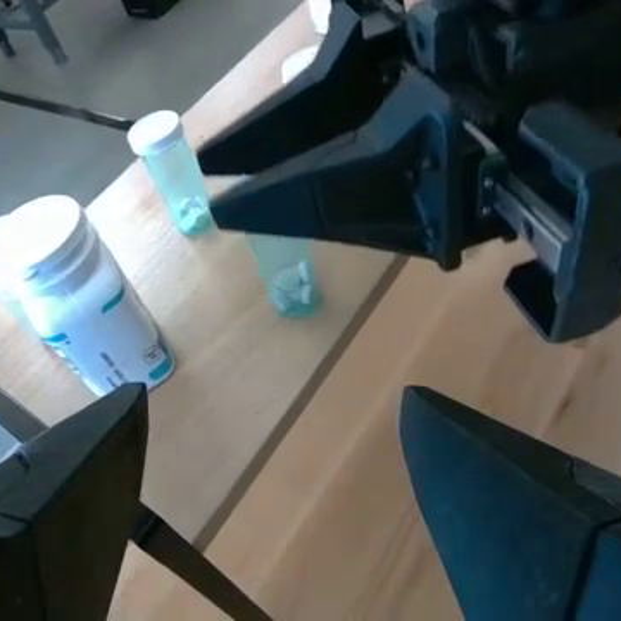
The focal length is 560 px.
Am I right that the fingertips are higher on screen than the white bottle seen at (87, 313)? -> no
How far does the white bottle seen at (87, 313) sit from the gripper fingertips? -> 11.1 cm
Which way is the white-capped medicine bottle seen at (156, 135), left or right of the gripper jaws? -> left
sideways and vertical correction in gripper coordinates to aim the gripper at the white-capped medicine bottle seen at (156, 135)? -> 4.8 cm left, 4.5 cm up
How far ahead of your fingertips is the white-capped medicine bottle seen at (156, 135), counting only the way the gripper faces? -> 17.8 cm
